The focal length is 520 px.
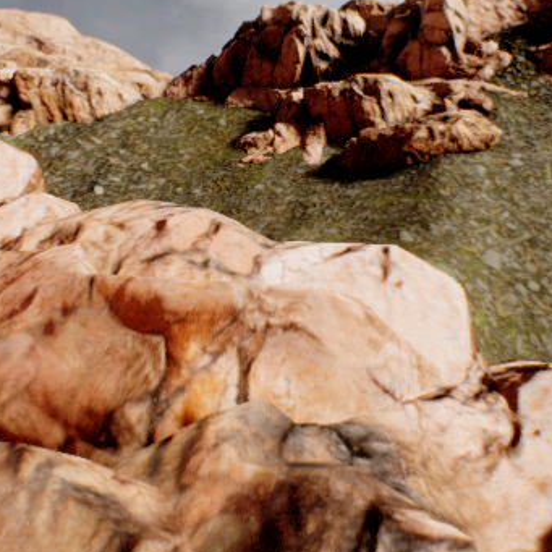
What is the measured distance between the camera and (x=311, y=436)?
8.92 m

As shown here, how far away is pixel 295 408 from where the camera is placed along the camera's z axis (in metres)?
9.10

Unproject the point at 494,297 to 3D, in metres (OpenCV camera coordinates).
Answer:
(10.89, 0.83, 27.95)

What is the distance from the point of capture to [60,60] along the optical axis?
5691 centimetres

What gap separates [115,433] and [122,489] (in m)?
1.26

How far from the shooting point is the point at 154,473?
7238 millimetres

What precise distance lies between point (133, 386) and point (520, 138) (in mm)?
39876

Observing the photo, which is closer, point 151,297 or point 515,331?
point 151,297

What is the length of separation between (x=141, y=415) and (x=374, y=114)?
4124 centimetres

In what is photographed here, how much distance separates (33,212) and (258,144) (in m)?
32.0

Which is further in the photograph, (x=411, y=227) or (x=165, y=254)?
(x=411, y=227)

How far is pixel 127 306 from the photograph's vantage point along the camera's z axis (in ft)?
28.7

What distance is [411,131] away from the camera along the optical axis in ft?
121

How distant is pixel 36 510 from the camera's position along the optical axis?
5.88 m

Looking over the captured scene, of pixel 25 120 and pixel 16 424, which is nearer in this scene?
pixel 16 424

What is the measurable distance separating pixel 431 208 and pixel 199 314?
26706 mm

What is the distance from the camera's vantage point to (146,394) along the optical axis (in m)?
7.88

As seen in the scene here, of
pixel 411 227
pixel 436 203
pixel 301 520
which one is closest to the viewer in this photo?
pixel 301 520

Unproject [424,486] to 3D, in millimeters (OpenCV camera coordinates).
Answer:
(2222, 3143, 8827)

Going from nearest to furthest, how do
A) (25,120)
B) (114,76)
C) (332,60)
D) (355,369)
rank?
(355,369) < (25,120) < (332,60) < (114,76)

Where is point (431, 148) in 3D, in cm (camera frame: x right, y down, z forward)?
(1088, -923, 3708)

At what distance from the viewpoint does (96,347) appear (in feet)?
27.5

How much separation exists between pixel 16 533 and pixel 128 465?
1.90 m
